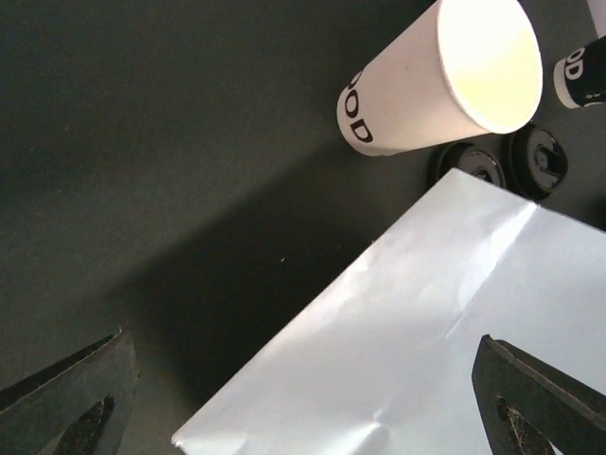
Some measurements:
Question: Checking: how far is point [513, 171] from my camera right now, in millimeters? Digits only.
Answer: 378

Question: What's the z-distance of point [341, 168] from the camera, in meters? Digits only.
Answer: 0.281

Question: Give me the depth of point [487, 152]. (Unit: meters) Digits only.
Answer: 0.339

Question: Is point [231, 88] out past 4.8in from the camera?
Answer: Yes

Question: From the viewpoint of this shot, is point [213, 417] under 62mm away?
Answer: No

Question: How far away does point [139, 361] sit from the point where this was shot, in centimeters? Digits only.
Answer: 20.5

